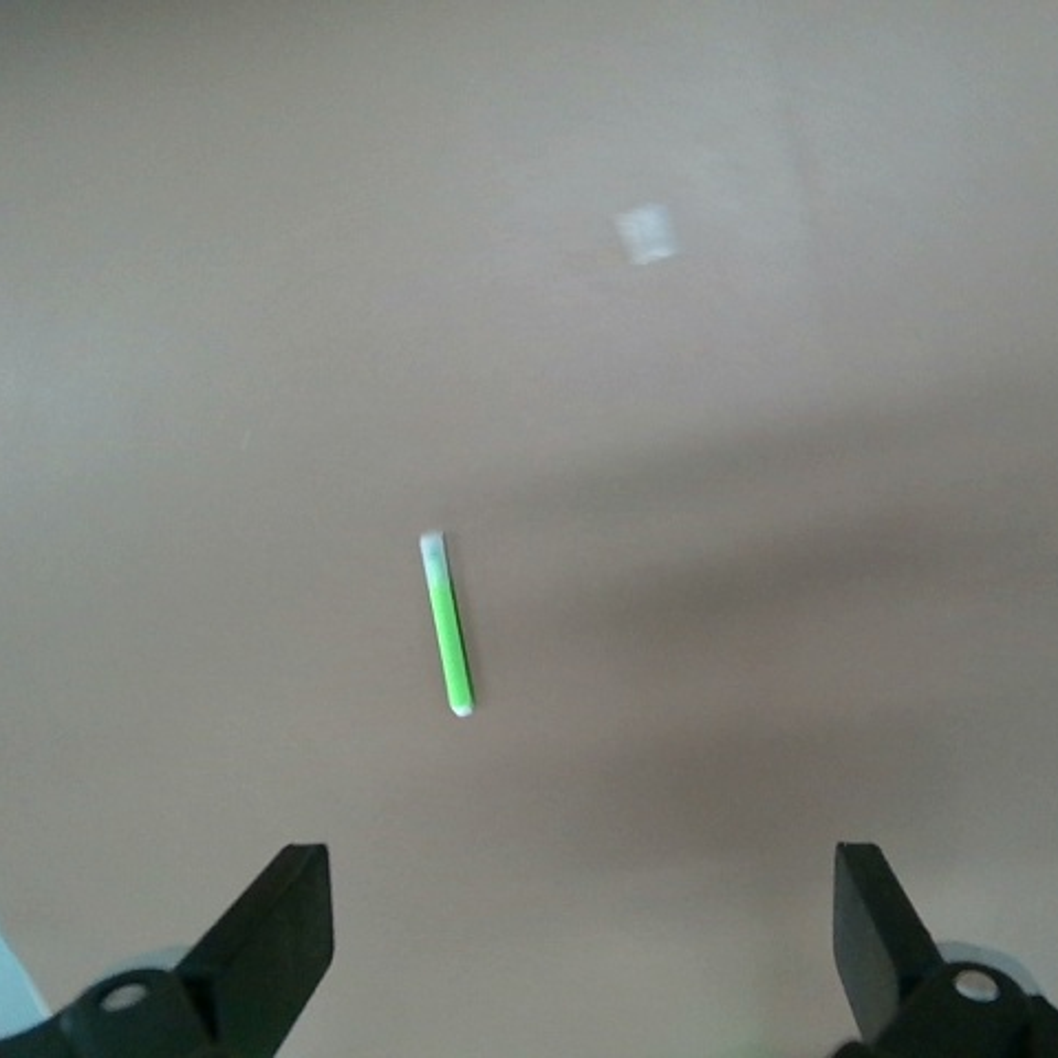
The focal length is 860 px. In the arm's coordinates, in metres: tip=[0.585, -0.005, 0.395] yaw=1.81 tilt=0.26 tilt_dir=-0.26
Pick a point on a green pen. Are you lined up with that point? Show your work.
Green pen: pixel (435, 545)
Going straight down, the gripper lands at: (702, 441)
Offset right in the picture ~ -0.180 m
Offset up in the picture ~ -0.072 m
Picture right, in the arm's axes = (cos(yaw), sin(yaw)) = (cos(1.81), sin(1.81)) = (-0.237, 0.972)
Picture up, in the arm's axes = (-sin(yaw), cos(yaw)) = (-0.972, -0.237)
Move = offset right * picture right + offset up * picture up = -0.180 * (-0.237, 0.972) + (-0.072) * (-0.972, -0.237) = (0.113, -0.158) m
Target = tip + move = (0.585, -0.005) + (0.113, -0.158) = (0.698, -0.163) m
Length of the move = sqrt(0.113**2 + (-0.158)**2) = 0.194 m
Lined up (within 0.02 m)? 0.194 >= 0.02, so no
